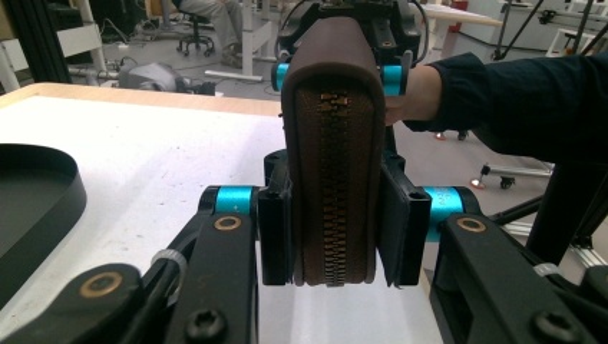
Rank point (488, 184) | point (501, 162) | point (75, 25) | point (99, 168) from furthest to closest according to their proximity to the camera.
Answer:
point (75, 25)
point (501, 162)
point (488, 184)
point (99, 168)

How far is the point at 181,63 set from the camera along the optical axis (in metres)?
2.784

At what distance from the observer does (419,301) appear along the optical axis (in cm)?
22.4

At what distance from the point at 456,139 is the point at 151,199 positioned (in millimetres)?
2199

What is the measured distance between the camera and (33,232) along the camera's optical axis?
0.211m

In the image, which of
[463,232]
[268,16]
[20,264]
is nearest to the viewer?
[463,232]

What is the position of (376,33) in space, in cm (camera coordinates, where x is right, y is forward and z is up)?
(4.4, 19.0, 8.5)

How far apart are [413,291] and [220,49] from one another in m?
3.524

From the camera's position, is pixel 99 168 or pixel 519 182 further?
pixel 519 182

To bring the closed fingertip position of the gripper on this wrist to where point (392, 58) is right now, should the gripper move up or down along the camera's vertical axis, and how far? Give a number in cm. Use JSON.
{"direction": "up", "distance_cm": 7.5}

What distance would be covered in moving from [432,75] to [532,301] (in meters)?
0.276

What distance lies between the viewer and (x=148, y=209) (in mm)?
279

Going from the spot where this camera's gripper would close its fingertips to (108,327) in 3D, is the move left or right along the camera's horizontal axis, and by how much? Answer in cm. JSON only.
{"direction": "left", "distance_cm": 4.1}

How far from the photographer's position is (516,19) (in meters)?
3.095

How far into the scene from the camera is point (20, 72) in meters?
1.669

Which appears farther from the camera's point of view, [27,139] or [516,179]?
[516,179]

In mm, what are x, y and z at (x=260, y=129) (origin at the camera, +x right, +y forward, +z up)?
(-61, 435, 59)

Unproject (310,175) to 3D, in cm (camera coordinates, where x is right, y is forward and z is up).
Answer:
(0.2, 8.8, -0.1)

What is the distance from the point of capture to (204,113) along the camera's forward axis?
1.519ft

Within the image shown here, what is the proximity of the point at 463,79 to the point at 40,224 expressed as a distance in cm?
36.6

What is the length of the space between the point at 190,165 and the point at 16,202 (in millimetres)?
149

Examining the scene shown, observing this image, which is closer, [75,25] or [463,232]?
[463,232]

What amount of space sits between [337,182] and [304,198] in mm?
11

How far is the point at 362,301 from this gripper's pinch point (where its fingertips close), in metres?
0.140

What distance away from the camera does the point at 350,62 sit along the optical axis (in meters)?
0.077

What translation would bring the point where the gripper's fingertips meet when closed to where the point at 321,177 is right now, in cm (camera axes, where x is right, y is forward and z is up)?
(-0.5, -2.5, 0.6)

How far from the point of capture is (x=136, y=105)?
0.468m
